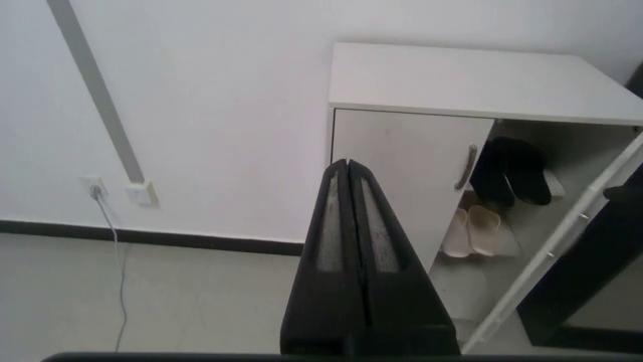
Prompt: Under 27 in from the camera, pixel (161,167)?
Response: no

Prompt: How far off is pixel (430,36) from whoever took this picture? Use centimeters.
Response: about 64.1 cm

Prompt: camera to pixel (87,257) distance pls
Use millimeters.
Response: about 1087 mm

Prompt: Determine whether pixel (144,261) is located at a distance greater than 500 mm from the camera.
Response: yes

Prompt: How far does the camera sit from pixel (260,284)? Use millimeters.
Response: about 1044 mm

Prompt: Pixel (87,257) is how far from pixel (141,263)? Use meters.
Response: about 0.183 m

